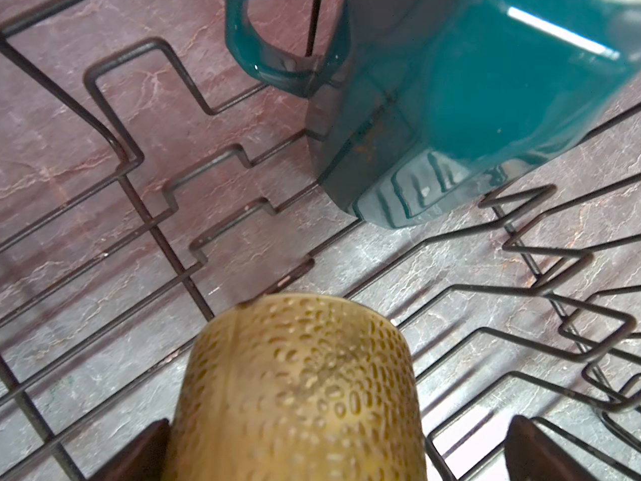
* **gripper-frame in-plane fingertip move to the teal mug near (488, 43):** right 3cm, up 9cm
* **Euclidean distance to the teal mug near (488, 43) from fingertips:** 10cm
